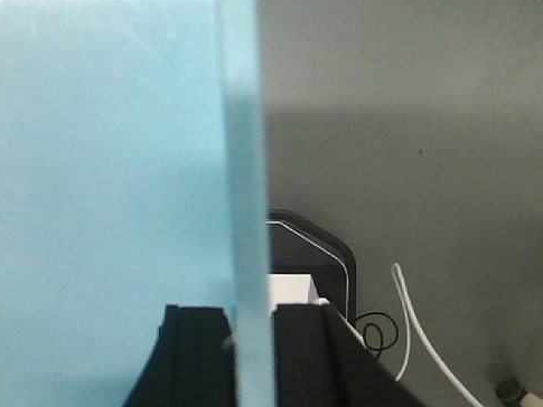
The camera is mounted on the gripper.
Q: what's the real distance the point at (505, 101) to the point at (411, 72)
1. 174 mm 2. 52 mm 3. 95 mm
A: 1
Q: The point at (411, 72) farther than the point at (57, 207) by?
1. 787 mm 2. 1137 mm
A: 1
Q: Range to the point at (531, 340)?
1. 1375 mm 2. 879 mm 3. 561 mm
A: 1
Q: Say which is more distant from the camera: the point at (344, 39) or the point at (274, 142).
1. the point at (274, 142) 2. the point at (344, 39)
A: 1
